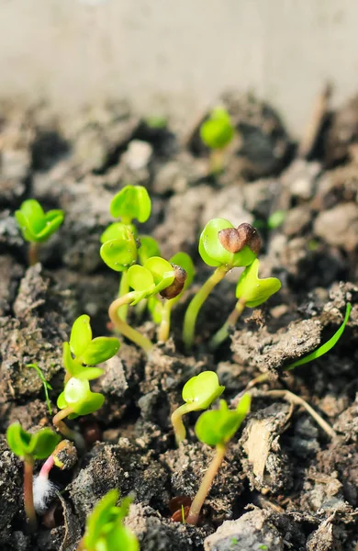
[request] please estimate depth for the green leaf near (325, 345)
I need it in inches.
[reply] 6.4 inches
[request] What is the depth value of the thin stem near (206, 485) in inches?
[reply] 5.9 inches
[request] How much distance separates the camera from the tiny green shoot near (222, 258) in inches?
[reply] 6.3 inches
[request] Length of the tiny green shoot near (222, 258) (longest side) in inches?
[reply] 1.0 inches
